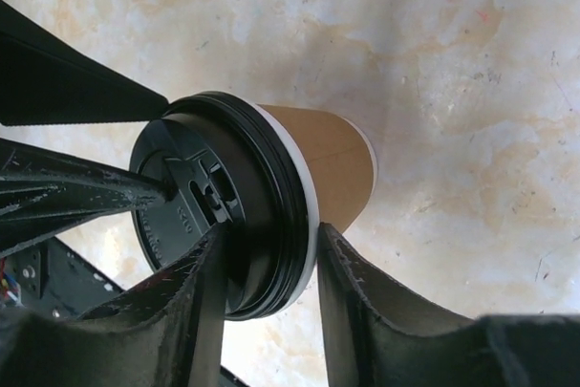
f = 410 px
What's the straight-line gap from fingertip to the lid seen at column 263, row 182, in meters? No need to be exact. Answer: 0.02 m
